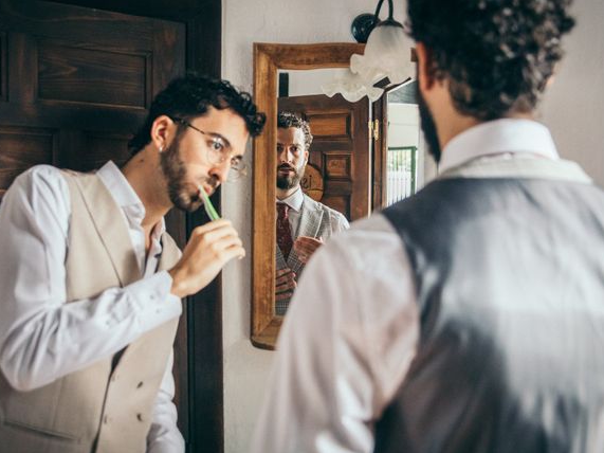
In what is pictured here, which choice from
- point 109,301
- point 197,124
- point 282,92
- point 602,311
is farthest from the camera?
point 282,92

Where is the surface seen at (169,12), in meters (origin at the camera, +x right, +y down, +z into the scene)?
(-0.41, -0.66, 1.64)

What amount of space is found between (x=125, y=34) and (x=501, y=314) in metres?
1.41

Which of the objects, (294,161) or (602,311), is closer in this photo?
(602,311)

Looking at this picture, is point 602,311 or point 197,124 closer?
point 602,311

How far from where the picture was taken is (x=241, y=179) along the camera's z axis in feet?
5.57

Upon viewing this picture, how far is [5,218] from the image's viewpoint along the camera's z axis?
1123 millimetres

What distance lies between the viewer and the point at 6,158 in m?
1.46

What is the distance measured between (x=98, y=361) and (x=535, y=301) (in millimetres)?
940

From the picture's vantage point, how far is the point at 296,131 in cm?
167

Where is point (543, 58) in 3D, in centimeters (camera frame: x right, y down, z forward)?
(31, -21, 69)

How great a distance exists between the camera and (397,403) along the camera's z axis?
626 millimetres

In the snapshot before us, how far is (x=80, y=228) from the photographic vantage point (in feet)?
3.83

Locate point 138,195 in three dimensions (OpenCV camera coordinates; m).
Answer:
(-0.42, -0.08, 1.36)

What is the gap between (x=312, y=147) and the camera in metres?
1.68

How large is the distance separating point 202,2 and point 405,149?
770mm

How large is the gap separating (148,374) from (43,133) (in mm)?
739

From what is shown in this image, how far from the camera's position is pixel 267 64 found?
5.40 feet

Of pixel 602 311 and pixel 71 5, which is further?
pixel 71 5

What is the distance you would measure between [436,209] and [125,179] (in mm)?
906

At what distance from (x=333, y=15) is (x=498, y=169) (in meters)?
1.21

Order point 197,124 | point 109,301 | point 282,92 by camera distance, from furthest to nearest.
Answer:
point 282,92, point 197,124, point 109,301

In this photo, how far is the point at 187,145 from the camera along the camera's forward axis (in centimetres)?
137
